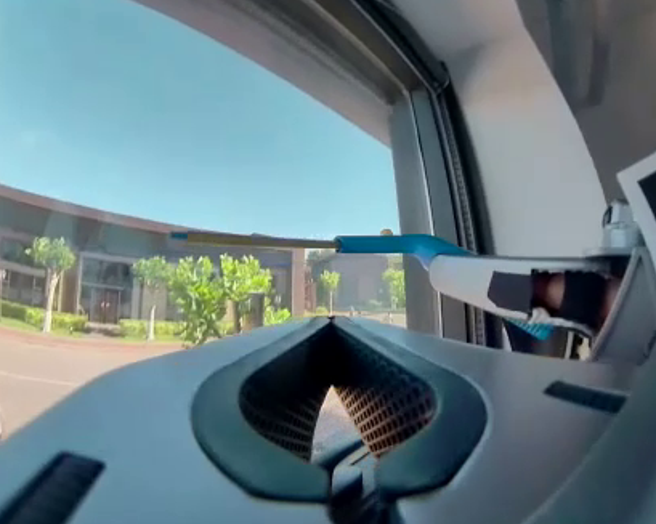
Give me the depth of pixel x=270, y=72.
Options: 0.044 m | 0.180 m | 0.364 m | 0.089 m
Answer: 0.364 m
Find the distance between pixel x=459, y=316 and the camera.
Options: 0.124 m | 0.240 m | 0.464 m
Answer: 0.464 m
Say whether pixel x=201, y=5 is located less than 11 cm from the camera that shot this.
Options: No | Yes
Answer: No
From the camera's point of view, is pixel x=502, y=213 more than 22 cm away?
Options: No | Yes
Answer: Yes
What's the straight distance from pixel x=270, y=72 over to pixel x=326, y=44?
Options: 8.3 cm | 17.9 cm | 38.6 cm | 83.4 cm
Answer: 17.9 cm
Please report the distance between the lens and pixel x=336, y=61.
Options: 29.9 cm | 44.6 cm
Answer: 44.6 cm
